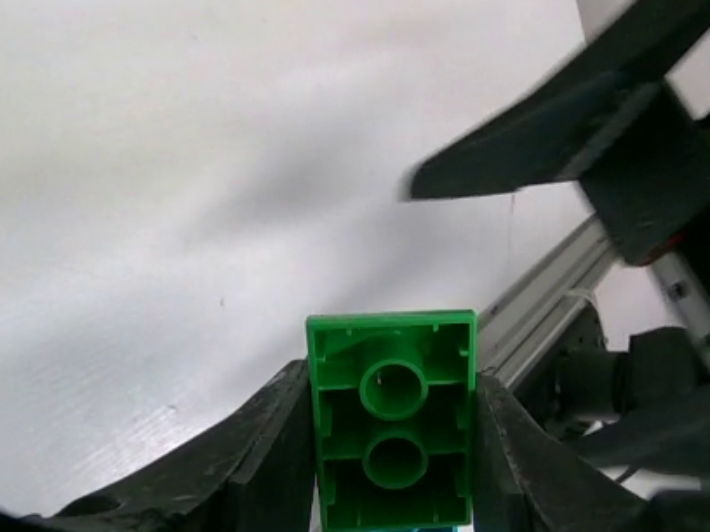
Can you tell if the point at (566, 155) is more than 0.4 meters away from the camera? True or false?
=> false
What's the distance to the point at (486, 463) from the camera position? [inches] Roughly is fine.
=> It's about 4 inches away.
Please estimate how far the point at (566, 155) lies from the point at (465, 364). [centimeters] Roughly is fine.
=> I get 12 centimeters.
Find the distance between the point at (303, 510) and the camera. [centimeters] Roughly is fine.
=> About 12 centimeters.
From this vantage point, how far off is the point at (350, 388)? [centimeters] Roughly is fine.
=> Roughly 13 centimeters.
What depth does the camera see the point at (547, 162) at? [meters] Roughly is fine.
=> It's about 0.23 meters away.
